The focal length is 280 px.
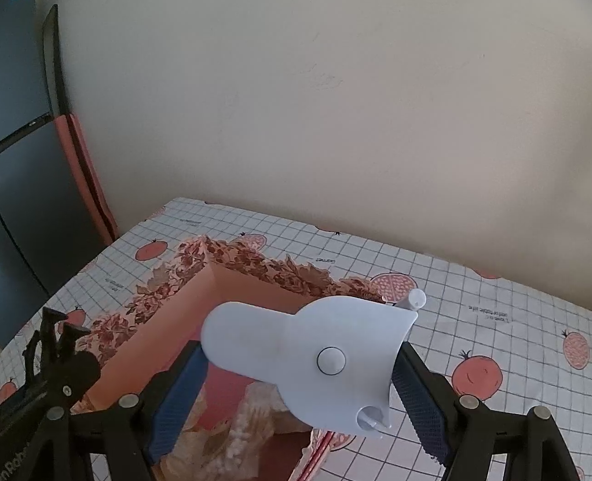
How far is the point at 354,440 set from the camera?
0.750ft

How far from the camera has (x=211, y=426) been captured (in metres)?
0.254

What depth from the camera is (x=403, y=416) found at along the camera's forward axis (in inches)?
9.40

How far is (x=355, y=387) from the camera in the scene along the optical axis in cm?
9.4

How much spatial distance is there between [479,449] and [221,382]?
31.5 centimetres

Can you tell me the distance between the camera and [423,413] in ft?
0.232

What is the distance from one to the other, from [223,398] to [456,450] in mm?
300

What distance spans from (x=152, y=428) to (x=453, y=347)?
0.351 metres

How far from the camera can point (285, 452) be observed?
0.220 metres

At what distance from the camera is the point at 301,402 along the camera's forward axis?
9.7 cm

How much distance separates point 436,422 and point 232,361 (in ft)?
0.266

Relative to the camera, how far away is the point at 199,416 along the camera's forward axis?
10.43 inches

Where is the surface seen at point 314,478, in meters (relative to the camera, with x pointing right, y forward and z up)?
(0.020, 0.200, -0.231)

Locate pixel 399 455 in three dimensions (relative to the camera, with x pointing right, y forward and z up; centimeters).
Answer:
(10.6, 20.5, -21.1)

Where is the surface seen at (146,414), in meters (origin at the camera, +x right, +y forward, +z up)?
(-0.042, 0.059, -0.048)

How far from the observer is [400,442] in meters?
0.216
